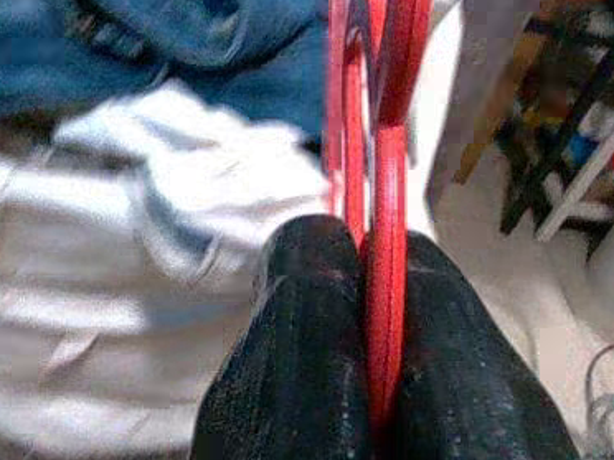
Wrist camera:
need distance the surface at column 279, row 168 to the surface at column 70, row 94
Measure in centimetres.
8.9 centimetres
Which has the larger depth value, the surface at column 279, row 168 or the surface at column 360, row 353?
the surface at column 279, row 168
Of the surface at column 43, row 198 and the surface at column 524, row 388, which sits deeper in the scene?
the surface at column 43, row 198
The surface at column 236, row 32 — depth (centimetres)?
28.0 centimetres
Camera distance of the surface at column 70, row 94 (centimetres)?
26.5 centimetres
